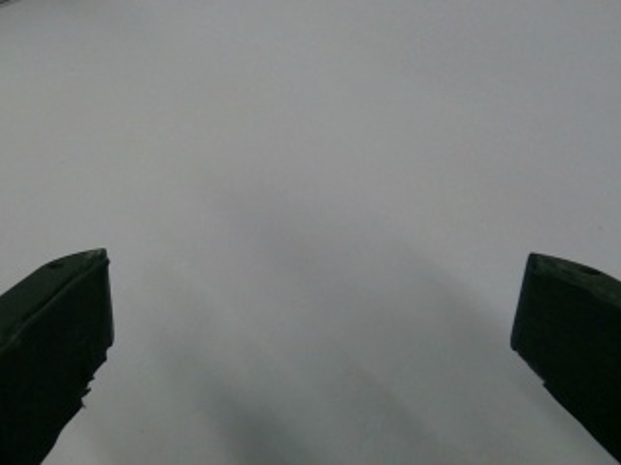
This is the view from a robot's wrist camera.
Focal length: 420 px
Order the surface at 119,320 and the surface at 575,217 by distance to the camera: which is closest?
The surface at 119,320 is closest.
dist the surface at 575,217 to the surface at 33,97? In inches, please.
Estimated: 10.0 inches.
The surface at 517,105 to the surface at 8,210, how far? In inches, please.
Just about 9.2 inches.
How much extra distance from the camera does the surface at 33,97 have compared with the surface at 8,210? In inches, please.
About 1.6 inches further away.
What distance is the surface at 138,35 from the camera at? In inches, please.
9.4 inches from the camera.
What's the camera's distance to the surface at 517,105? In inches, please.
It's roughly 8.2 inches from the lens.
